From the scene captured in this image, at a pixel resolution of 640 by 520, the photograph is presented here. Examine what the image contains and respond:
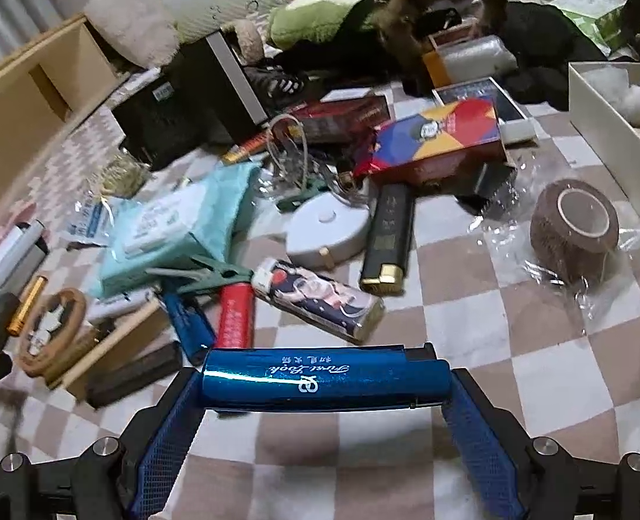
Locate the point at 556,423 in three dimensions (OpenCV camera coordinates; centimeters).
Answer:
(9.3, 6.3, 10.8)

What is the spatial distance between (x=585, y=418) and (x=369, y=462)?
91mm

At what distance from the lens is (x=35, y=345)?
0.25 m

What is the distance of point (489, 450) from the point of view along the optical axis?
7.1cm

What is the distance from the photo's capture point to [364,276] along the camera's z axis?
0.19 metres

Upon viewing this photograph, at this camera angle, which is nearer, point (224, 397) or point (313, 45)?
point (224, 397)

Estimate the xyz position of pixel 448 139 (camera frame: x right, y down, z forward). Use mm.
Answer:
(77, -73, 200)

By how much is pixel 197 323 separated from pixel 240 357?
4.16 inches

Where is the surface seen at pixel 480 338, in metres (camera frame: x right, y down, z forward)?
(0.071, 0.034, 0.147)

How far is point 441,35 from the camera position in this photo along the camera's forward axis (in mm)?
319

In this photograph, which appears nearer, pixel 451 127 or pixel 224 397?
pixel 224 397

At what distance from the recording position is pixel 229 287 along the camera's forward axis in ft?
0.69

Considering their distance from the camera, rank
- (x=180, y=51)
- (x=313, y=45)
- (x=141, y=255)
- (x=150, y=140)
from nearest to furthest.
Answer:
(x=141, y=255) < (x=180, y=51) < (x=313, y=45) < (x=150, y=140)

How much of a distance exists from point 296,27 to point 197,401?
1.431 feet

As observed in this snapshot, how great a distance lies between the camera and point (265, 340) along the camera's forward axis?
18.9cm

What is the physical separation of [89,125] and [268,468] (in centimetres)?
88.6

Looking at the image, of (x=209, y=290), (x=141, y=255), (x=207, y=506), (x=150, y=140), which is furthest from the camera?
(x=150, y=140)

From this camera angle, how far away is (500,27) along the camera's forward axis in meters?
0.30

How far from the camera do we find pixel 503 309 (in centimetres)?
15.1

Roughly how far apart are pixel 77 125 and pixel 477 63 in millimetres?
933

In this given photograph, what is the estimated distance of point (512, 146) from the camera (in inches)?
8.68

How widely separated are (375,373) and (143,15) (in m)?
1.20

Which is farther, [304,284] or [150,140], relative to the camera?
[150,140]
